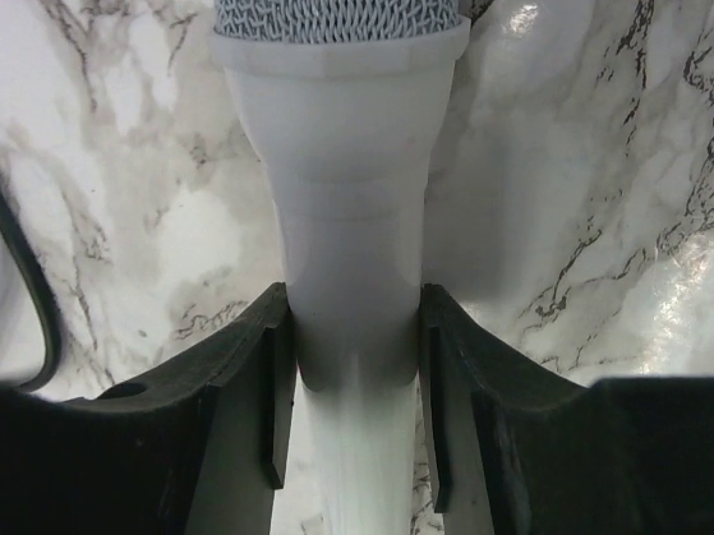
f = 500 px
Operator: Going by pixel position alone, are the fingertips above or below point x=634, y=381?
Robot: above
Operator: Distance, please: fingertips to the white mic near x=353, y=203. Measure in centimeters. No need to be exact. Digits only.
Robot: 5
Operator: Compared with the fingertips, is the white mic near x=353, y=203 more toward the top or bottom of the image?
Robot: top
